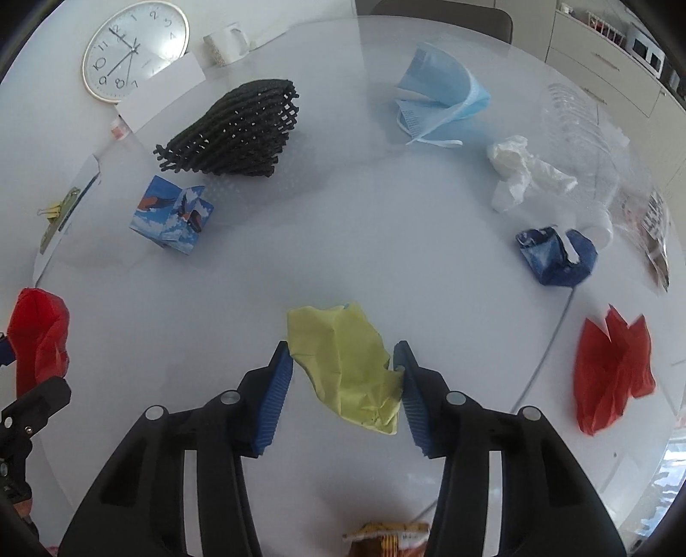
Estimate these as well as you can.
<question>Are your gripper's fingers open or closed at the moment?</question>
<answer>Open, around yellow paper</answer>
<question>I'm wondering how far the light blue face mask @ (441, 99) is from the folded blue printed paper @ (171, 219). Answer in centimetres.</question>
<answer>roughly 25.9 centimeters</answer>
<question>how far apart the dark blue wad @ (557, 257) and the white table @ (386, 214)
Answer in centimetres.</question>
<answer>roughly 12.4 centimeters</answer>
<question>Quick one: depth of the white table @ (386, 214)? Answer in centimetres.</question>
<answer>roughly 17.8 centimeters</answer>
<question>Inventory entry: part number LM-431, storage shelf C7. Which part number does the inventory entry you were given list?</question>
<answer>The inventory entry lists part number LM-431.</answer>
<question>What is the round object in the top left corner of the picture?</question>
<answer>A clock</answer>
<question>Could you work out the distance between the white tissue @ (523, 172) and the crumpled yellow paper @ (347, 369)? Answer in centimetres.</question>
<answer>roughly 17.8 centimeters</answer>
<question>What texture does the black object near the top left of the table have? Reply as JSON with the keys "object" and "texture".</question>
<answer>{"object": "black mesh sleeve", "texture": "open netting"}</answer>
